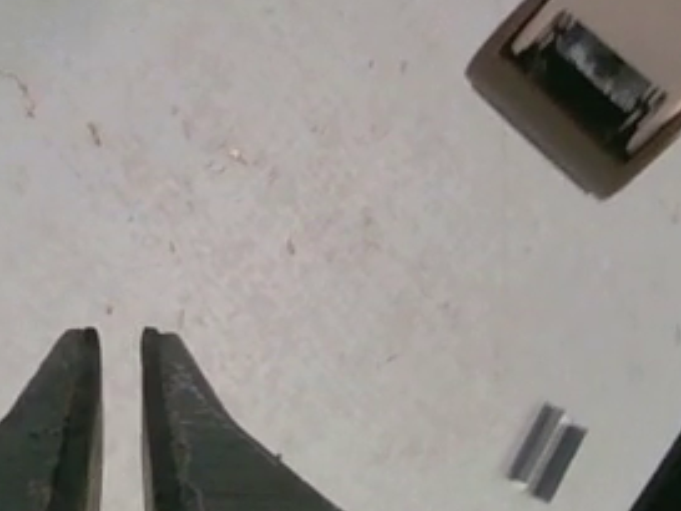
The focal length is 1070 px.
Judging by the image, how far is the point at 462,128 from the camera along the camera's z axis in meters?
0.313

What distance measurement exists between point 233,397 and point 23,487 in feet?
0.629

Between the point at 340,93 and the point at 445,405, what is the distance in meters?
0.096

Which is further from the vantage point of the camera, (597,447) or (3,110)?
(597,447)

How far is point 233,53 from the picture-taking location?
265mm

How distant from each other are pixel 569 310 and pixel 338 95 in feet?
0.355

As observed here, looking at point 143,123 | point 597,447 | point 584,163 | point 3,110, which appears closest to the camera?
point 584,163

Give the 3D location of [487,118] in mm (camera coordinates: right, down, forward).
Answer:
(40, -39, 317)

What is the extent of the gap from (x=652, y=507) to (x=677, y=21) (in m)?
0.269

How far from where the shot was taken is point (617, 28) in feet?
0.486

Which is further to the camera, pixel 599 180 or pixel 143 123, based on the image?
pixel 143 123

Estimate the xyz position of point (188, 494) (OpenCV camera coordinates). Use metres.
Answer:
(-0.012, 0.019, 0.086)

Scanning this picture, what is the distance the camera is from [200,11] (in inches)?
10.19

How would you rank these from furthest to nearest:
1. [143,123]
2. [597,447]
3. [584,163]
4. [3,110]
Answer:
[597,447], [143,123], [3,110], [584,163]

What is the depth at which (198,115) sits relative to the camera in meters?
0.262

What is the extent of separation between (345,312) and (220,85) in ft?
0.236

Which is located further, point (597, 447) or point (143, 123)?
point (597, 447)

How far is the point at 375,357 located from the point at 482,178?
0.061 m

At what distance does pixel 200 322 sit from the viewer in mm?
269

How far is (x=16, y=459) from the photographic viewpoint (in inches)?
3.61

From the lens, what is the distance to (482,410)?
32.9cm

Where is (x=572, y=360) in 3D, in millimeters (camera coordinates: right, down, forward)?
(68, 32, 349)

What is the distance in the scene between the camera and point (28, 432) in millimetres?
100
